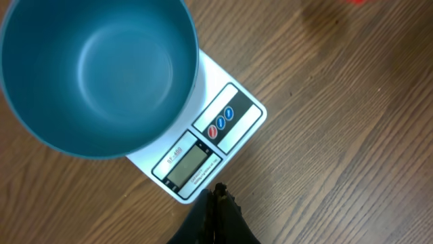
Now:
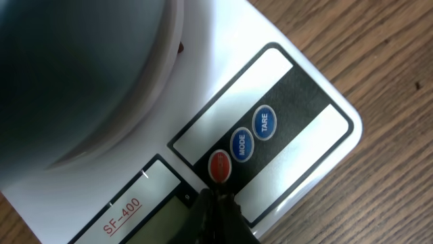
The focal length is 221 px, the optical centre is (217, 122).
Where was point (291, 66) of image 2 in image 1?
[237, 90]
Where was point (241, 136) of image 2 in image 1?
[220, 119]
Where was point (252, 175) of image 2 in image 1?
[225, 134]
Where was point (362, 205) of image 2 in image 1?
[272, 144]
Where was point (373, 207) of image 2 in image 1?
[276, 145]
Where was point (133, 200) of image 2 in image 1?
[178, 148]
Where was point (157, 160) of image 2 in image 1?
[187, 131]
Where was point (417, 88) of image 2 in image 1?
[291, 95]
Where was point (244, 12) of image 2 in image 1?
[218, 70]
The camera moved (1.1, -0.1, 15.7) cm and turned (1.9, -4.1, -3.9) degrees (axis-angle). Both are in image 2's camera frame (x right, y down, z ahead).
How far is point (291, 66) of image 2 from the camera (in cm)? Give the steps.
Same point in image 1: (237, 90)
Lens distortion: small
With the camera's turn undone = (237, 90) rotated by (-1.9, 4.1, 3.9) degrees = (255, 99)
Disparity in x = 255 - 291 = -36 px
Pixels from centre = 255 - 217 = 38 px
Depth = (focal length * move right - pixels from centre * move ahead) / disparity = (221 * 1.1 - 38 * 15.7) / (-36) = (243.1 - 596.6) / (-36) = -353.5 / (-36) = 9.8 cm
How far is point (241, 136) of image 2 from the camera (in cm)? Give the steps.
Same point in image 1: (220, 119)
Lens distortion: small
With the camera's turn undone = (220, 119) rotated by (-1.9, 4.1, 3.9) degrees = (236, 127)
Disparity in y = 127 - 136 = -9 px, too small to triangulate
Depth by eye ~ 10.2 cm
